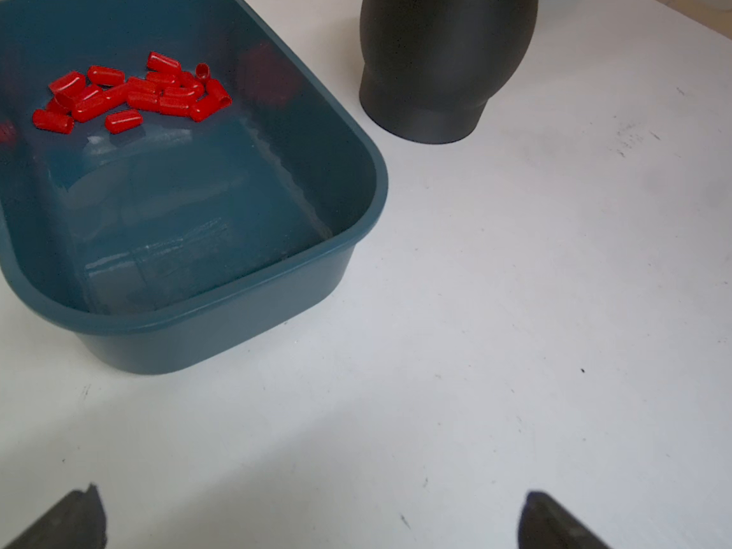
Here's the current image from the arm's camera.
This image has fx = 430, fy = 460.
[request] How far do I need to slide sideways to line up with the blue tray at (177, 232)?
1: right: 3.1 inches 2: left: 3.1 inches
[reply] 2: left: 3.1 inches
[request] how far forward along the gripper's axis is the blue tray at (177, 232) relative to the finger tips
1: 13.0 inches 2: 49.2 inches 3: 25.3 inches 4: 6.7 inches
[reply] 4: 6.7 inches
